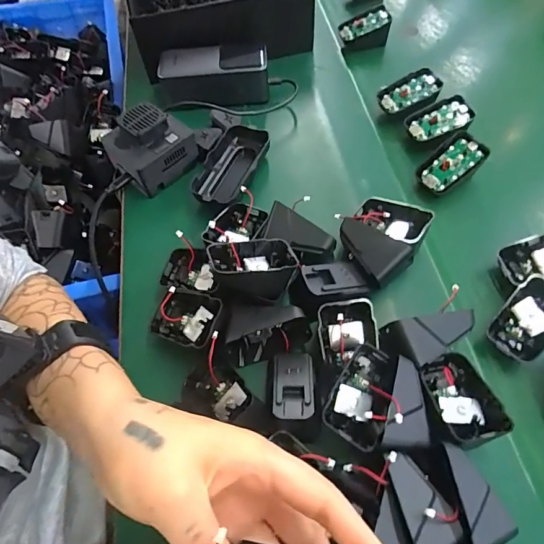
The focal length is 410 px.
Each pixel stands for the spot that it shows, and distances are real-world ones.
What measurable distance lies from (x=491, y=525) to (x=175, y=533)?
7.70 inches

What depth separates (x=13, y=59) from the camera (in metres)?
0.614

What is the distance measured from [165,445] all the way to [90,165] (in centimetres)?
43.2

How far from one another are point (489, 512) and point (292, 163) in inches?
15.24

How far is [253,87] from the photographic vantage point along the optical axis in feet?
1.660

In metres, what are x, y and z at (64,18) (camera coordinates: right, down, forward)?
(-0.389, -0.475, 0.774)

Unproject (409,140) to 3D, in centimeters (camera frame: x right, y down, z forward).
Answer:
(16.1, -15.4, 48.1)

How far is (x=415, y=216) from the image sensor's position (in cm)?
37.7

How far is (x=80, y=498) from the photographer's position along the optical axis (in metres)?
0.352

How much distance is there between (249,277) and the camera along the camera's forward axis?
0.320 meters

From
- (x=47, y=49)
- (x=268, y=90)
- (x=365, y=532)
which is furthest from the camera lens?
(x=47, y=49)

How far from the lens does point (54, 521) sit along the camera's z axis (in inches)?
11.59

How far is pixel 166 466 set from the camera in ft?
0.602

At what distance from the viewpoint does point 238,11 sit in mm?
540

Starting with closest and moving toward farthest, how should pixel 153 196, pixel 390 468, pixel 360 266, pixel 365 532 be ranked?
pixel 365 532
pixel 390 468
pixel 360 266
pixel 153 196

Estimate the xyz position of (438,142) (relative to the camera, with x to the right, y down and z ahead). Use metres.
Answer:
(0.183, -0.142, 0.451)

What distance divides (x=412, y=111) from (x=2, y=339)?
1.508ft

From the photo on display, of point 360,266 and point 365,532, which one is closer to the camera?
point 365,532

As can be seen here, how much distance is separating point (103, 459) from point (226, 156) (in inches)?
13.91

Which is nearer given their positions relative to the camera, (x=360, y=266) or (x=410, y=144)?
(x=360, y=266)

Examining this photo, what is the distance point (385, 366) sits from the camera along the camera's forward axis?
31.6cm

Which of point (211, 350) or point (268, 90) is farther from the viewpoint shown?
point (268, 90)

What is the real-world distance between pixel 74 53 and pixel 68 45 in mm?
27
